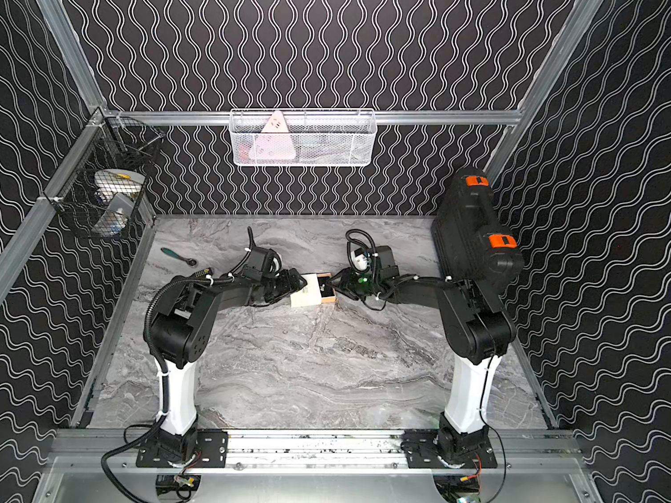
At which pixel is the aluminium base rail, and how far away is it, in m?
(75, 451), 0.772 m
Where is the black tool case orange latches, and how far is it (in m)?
(481, 253), 0.814 m
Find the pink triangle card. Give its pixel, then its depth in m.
(274, 142), 0.878 m
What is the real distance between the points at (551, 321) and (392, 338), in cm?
39.5
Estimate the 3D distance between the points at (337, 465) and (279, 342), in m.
0.32
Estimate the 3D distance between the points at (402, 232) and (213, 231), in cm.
67.6
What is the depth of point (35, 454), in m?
0.72
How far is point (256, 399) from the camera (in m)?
0.83
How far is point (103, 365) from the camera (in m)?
0.93
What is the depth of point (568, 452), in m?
0.77
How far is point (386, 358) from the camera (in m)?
0.90
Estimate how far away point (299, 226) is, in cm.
120.6
